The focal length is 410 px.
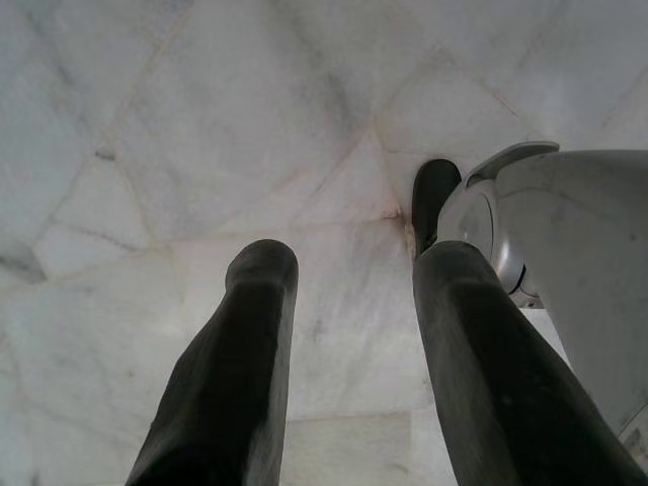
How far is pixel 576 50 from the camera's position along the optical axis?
1.761ft

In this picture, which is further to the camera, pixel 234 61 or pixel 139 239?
pixel 139 239

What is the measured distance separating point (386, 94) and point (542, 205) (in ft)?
1.335

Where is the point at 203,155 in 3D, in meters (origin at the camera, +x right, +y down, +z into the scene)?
(-0.175, -0.125, 0.591)

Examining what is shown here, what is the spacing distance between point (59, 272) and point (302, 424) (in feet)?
1.480

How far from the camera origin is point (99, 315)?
65.2 cm

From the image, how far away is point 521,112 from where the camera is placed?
553mm

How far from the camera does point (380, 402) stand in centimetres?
64.0

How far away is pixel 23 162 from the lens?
24.34 inches

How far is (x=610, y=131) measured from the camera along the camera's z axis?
1.810 ft

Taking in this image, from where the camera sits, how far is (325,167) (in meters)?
0.581

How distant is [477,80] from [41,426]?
879 millimetres

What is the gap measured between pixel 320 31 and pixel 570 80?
339mm

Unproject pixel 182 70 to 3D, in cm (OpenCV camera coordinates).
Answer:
(-19.8, -24.0, 57.1)

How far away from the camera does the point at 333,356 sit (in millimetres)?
632

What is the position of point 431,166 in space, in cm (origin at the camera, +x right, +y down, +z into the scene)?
(14.4, -10.4, 56.1)

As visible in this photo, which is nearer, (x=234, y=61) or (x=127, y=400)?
(x=234, y=61)

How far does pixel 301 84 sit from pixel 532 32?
1.018 feet

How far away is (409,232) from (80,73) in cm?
52.0

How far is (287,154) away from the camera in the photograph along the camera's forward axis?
58.2 centimetres

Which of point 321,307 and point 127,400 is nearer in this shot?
point 321,307
